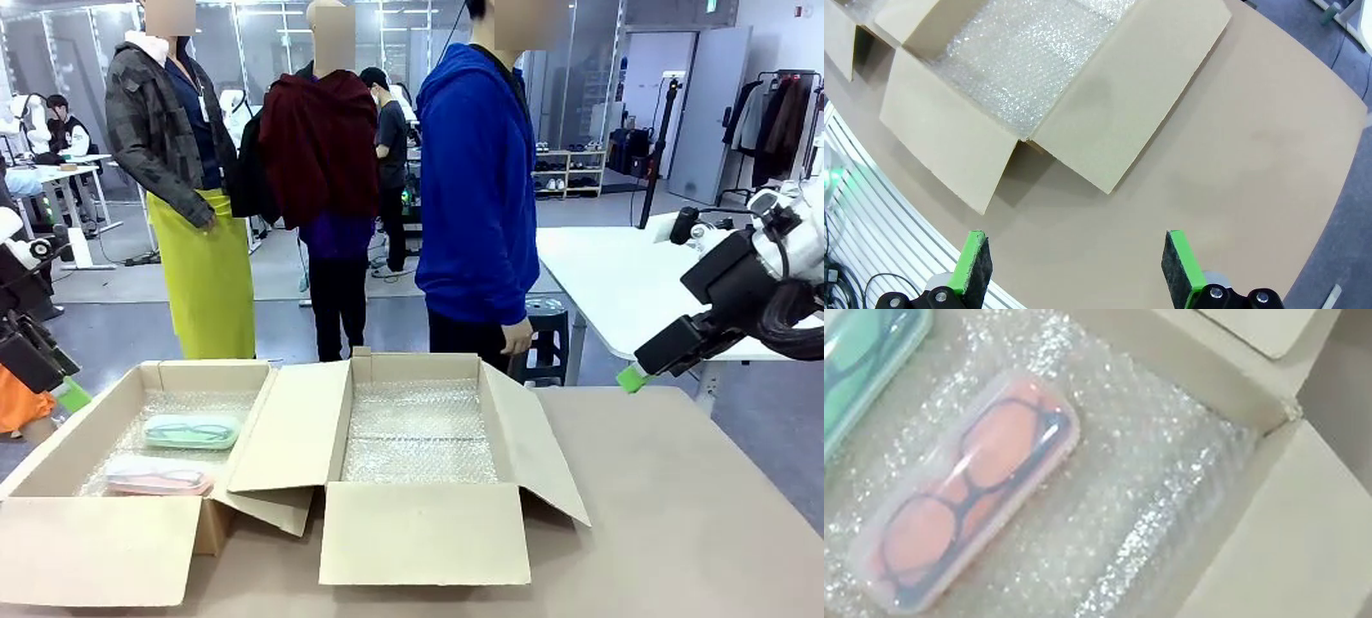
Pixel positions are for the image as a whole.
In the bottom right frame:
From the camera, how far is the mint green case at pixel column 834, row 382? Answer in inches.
Approximately 15.0 in.
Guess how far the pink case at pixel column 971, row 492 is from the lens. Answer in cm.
Approximately 40.2 cm.
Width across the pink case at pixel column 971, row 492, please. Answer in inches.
Approximately 2.2 in.
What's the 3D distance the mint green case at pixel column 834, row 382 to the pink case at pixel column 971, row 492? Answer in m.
Approximately 0.112 m.
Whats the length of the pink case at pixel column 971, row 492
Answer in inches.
Approximately 6.9 in.
